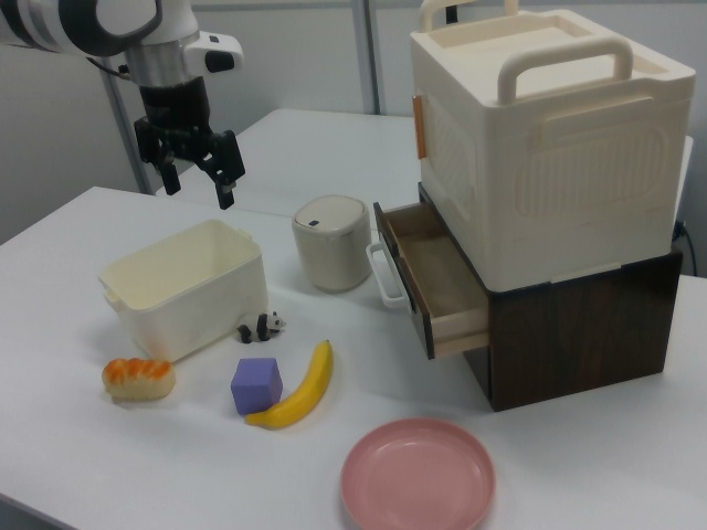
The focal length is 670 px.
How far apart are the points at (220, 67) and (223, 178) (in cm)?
13.4
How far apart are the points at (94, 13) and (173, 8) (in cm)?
10.9
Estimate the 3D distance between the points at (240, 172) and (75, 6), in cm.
26.8
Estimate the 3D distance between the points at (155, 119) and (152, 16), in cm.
13.8
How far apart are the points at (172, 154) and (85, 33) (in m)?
0.226
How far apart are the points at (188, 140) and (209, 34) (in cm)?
12.6
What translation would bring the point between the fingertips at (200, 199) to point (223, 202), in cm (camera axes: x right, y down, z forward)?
3.7, 0.8, -3.5
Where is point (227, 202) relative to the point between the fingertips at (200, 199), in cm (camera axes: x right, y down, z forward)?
4.1, 0.8, -3.4
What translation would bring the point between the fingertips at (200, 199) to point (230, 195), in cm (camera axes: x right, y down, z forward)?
4.6, -0.1, -3.7
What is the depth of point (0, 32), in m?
0.678
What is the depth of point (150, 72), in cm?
73.8
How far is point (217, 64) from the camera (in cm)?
76.0
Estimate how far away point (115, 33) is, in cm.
64.7
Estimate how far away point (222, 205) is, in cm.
85.0
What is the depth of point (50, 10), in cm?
62.2
